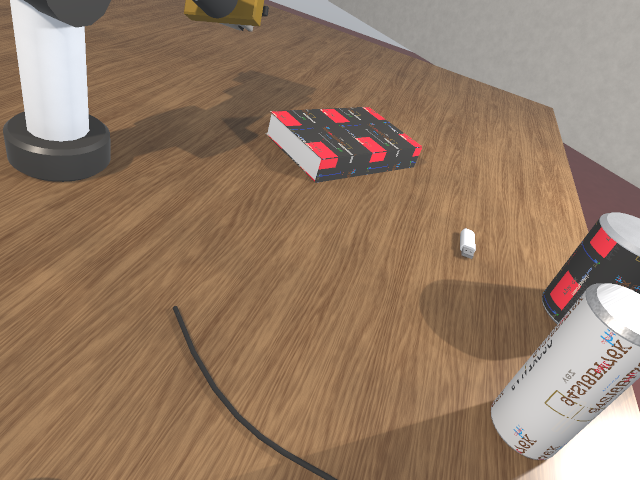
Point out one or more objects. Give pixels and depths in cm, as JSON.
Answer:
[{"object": "can", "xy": [572, 373], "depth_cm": 29.3}]

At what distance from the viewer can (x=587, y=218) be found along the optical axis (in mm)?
2589

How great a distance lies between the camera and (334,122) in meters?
0.64

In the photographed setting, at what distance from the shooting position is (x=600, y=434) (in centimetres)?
37.7

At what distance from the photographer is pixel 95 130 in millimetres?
471

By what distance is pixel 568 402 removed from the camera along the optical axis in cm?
30.1

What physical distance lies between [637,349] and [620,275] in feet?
0.58

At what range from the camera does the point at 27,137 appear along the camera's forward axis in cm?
43.3

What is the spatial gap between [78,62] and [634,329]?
18.24 inches

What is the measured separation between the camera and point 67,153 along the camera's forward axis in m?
0.43

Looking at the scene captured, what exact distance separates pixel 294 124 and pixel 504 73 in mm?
3720

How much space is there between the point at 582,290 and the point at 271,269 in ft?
0.96

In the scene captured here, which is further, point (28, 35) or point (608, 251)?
point (608, 251)

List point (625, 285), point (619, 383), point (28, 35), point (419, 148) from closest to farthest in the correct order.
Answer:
point (619, 383) < point (28, 35) < point (625, 285) < point (419, 148)

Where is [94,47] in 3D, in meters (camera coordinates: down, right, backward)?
(-0.291, -0.341, -0.715)

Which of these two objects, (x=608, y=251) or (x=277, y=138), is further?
(x=277, y=138)

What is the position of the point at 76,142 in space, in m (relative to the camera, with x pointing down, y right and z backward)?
(-0.092, -0.230, -0.446)

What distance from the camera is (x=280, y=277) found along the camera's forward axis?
1.393 ft
